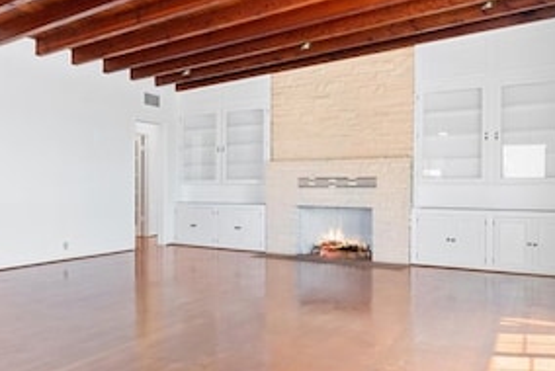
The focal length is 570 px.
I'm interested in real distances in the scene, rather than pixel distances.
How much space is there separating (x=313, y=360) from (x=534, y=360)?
131cm

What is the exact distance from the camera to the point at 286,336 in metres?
3.96

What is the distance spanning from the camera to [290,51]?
782 centimetres

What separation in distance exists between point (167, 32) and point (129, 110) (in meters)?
2.41

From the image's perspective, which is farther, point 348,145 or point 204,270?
point 348,145

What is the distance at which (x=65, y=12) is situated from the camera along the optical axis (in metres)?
5.52

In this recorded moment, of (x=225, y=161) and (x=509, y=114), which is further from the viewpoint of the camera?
(x=225, y=161)

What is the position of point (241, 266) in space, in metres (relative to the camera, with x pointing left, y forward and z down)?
(0.48, 7.16, 1.00)

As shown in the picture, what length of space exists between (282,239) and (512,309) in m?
3.72

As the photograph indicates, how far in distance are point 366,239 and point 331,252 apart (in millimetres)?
533

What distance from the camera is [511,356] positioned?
3832 mm

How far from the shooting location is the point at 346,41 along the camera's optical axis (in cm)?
749

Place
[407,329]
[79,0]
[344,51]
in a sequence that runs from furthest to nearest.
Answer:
[344,51]
[79,0]
[407,329]

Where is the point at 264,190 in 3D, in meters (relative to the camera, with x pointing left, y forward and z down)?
(0.25, 8.90, 0.07)

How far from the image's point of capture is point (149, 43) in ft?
22.2

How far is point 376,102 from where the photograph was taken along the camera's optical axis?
8026 millimetres

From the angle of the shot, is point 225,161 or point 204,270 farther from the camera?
point 225,161

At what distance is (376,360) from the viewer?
355 centimetres

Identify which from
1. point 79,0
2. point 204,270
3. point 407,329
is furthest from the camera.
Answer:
point 204,270

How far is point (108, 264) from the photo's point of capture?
6978mm

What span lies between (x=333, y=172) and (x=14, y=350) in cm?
549

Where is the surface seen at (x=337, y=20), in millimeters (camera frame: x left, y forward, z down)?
(-621, 6802, -1880)

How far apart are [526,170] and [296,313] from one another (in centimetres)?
393
